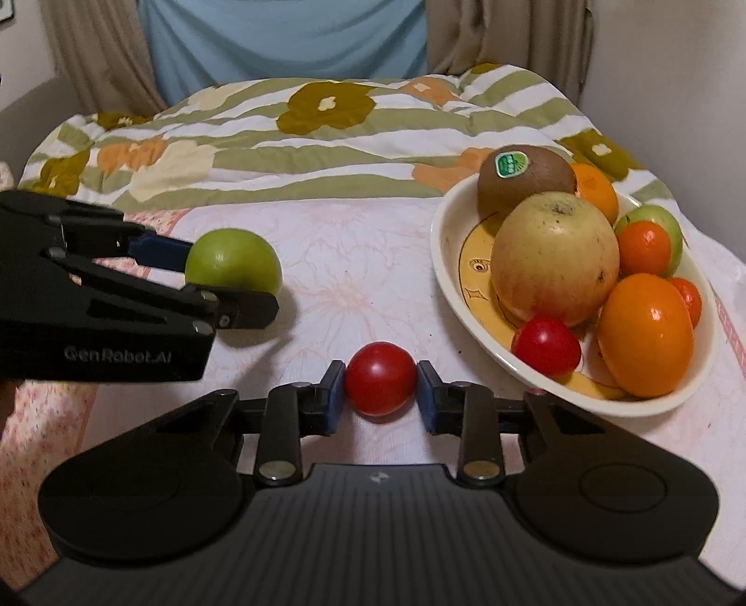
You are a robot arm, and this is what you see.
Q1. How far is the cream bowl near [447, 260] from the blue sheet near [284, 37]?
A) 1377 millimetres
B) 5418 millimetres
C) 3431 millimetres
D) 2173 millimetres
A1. A) 1377 millimetres

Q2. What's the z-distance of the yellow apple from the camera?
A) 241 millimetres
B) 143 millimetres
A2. B) 143 millimetres

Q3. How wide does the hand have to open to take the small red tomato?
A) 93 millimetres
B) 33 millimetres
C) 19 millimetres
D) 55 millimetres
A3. B) 33 millimetres

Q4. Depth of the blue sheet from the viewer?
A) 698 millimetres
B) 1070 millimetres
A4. B) 1070 millimetres

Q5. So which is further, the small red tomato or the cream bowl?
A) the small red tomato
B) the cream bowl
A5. B) the cream bowl

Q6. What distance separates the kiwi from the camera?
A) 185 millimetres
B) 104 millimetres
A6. A) 185 millimetres

